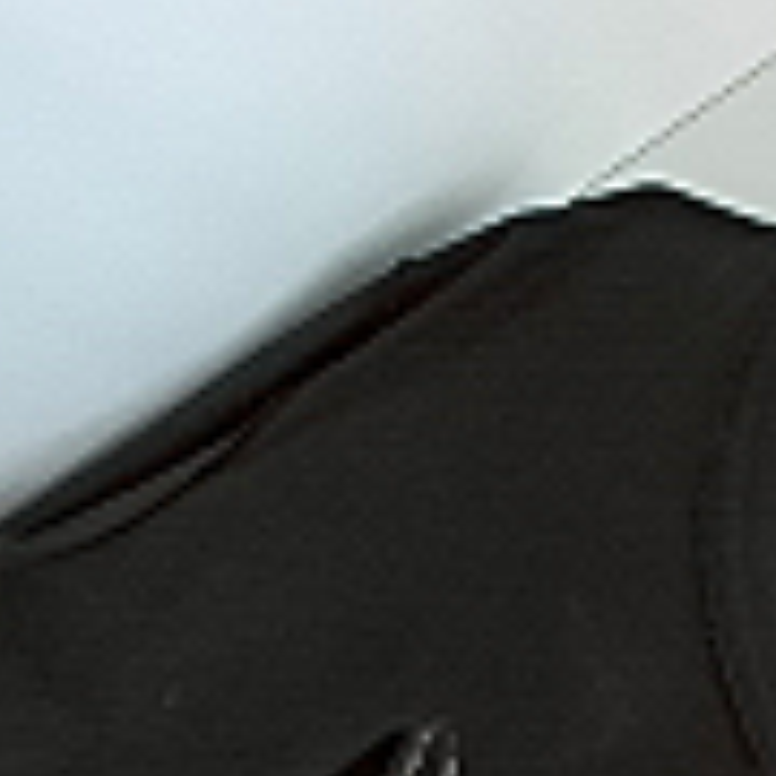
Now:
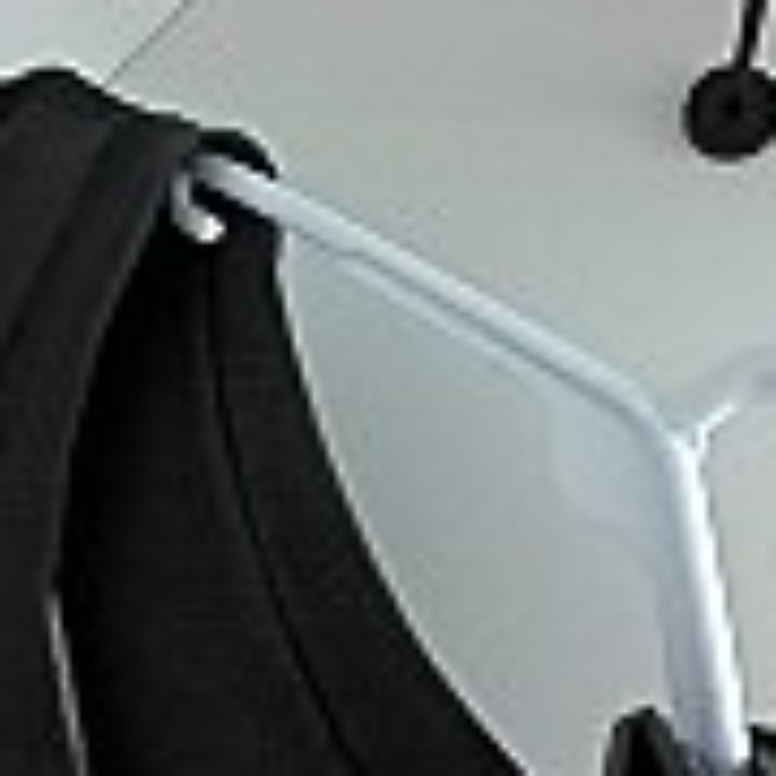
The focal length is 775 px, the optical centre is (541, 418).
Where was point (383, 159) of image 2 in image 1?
out of view
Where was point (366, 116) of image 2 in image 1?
out of view
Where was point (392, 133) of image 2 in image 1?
out of view
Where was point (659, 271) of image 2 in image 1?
out of view
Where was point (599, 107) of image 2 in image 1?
out of view
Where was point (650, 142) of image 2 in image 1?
out of view
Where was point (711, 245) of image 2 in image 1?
out of view
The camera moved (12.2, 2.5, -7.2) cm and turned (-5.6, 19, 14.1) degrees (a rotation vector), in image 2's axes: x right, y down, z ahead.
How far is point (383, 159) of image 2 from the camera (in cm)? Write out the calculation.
Match in image 1: out of view, so can't triangulate
Depth ≈ 34.5 cm
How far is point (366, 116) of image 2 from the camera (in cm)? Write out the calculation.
Match in image 1: out of view, so can't triangulate
Depth ≈ 35.0 cm
